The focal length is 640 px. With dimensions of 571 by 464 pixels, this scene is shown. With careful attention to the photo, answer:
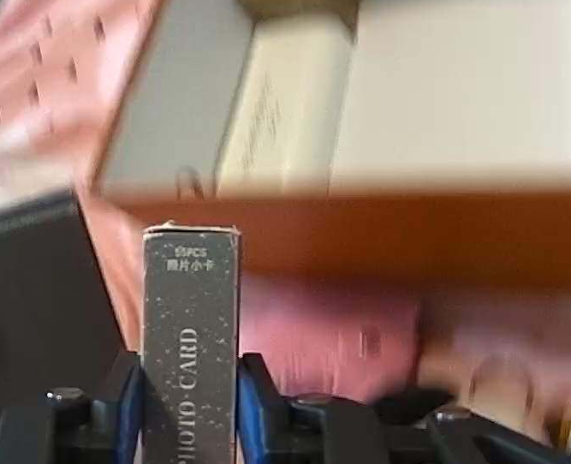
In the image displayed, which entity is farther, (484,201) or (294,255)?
(294,255)

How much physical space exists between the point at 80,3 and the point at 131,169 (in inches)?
13.41

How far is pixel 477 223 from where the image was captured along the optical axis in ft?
0.745

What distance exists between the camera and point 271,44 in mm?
405

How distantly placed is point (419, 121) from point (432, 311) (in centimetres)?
11.6

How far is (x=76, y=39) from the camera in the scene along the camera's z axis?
1.821 feet

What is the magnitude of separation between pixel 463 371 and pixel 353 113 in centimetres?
17.8

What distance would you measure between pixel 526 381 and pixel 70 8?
54.3 cm

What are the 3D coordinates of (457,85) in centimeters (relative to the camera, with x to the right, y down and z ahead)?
(9.9, -8.2, 34.5)

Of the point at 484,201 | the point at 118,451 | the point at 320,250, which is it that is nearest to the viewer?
the point at 118,451

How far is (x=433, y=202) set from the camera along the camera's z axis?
22.3 cm

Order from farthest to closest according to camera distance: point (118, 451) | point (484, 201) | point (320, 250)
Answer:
point (320, 250), point (484, 201), point (118, 451)

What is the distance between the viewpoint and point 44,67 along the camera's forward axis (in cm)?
55.7

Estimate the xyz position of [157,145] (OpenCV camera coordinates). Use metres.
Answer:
(-0.070, -0.048, 0.345)

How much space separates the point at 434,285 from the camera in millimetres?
293

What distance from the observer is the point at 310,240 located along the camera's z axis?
28.8 cm

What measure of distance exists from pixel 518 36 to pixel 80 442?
12.95 inches

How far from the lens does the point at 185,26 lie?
1.203 ft

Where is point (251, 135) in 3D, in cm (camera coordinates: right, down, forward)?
(-2.0, -5.8, 38.0)

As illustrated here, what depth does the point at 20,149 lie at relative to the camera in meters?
0.506

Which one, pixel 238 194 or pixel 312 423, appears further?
pixel 238 194

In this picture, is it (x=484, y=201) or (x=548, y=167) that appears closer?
(x=484, y=201)

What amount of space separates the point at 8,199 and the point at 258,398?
417mm
